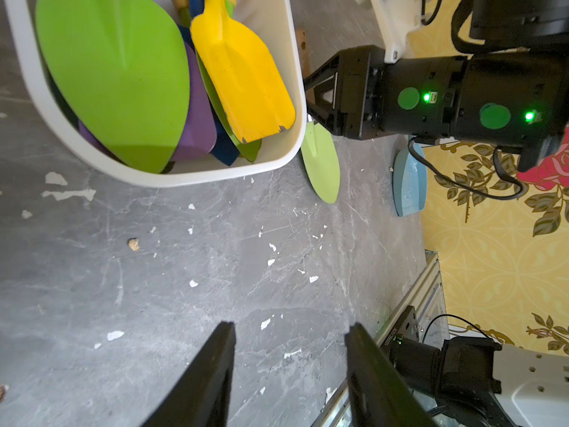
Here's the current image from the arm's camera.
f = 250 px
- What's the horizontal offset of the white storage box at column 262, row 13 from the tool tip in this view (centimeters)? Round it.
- left 2 centimeters
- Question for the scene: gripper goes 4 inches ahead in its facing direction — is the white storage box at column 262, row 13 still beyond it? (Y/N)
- Y
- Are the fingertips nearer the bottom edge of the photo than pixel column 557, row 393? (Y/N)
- N
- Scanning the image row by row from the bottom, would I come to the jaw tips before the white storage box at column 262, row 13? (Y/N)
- Y
